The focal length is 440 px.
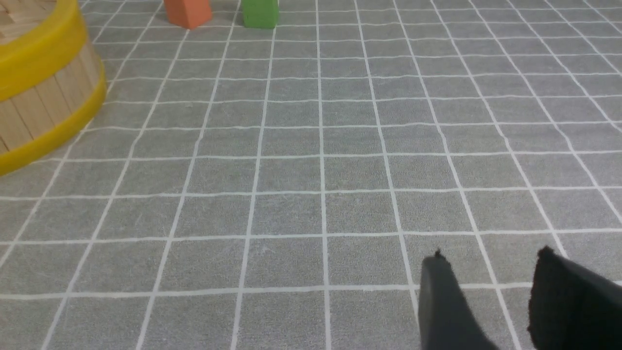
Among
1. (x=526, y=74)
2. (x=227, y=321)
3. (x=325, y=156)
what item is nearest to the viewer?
(x=227, y=321)

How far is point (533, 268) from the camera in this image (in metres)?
0.263

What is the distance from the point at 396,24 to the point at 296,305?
379 mm

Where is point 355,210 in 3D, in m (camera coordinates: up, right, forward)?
(-0.019, 0.024, 0.299)

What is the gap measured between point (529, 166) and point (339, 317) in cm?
19.0

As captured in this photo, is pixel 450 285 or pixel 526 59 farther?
pixel 526 59

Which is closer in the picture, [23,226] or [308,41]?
[23,226]

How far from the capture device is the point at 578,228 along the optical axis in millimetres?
285

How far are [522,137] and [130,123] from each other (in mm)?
323

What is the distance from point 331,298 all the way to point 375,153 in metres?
0.133

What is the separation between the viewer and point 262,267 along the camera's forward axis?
0.266 meters

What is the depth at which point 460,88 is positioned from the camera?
16.10 inches

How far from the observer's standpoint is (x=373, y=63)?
0.446 m

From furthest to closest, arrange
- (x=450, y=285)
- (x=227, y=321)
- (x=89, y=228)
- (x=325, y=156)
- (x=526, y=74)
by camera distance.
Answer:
(x=526, y=74)
(x=325, y=156)
(x=89, y=228)
(x=227, y=321)
(x=450, y=285)

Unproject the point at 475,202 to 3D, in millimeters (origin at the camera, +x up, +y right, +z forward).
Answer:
(-14, 107, 303)

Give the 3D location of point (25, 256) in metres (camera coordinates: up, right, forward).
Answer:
(-0.046, -0.183, 0.275)

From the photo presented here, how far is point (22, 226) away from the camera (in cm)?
29.3

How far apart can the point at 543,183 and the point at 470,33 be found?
0.243 m

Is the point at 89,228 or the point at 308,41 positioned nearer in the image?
the point at 89,228

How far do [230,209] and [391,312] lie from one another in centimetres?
12.8

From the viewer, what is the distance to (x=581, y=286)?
9.2 centimetres

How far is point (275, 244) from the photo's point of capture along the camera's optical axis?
0.916ft

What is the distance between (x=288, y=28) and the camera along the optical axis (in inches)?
19.97
